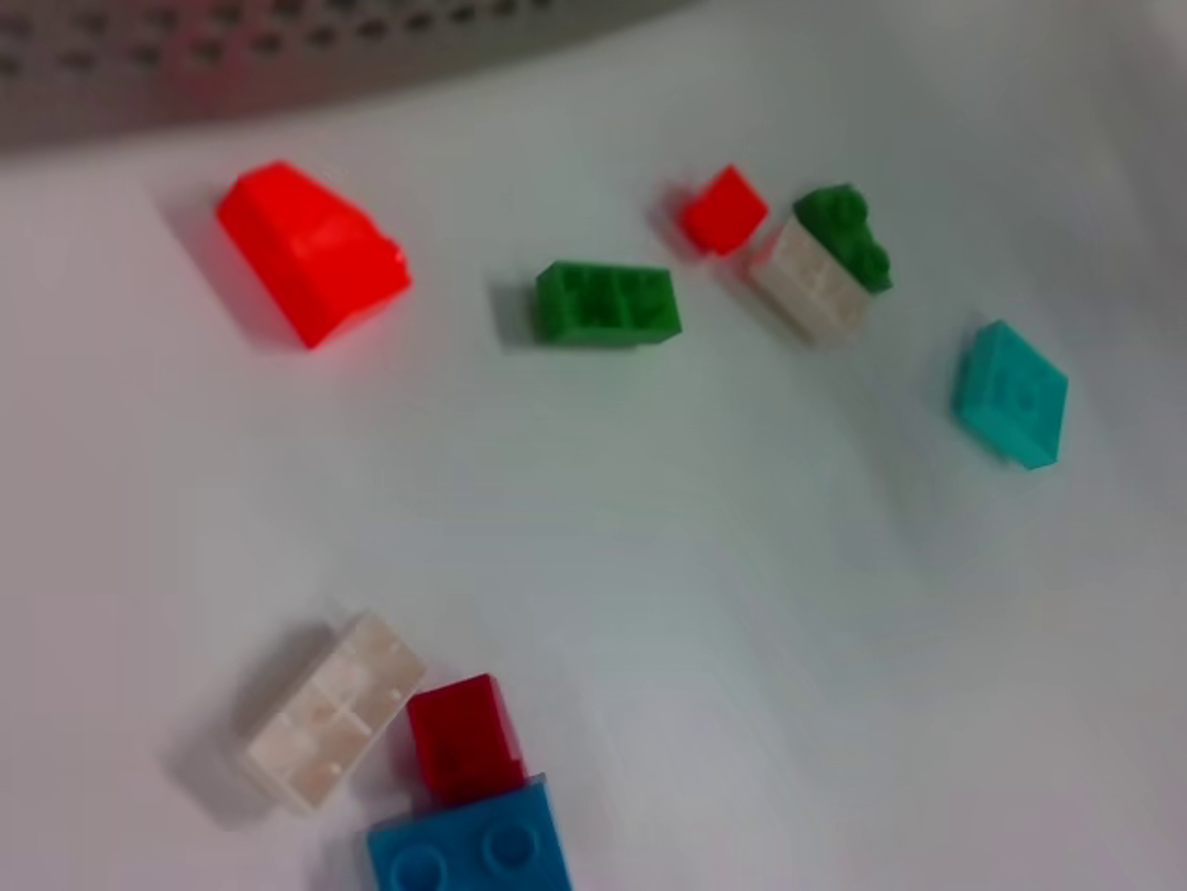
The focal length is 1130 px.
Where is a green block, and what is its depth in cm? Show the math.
Location: (590, 305)
Edges: (609, 266), (609, 346)
Size in pixels = 346 - 266 = 80 px
Real size: about 1.8 cm
Depth = focal length * real size / size in pixels = 1130 * 1.8 / 80 = 25.4 cm
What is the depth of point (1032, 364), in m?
0.33
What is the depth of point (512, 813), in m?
0.20
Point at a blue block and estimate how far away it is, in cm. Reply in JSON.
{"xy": [492, 843], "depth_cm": 19.4}
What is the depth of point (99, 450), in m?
0.19
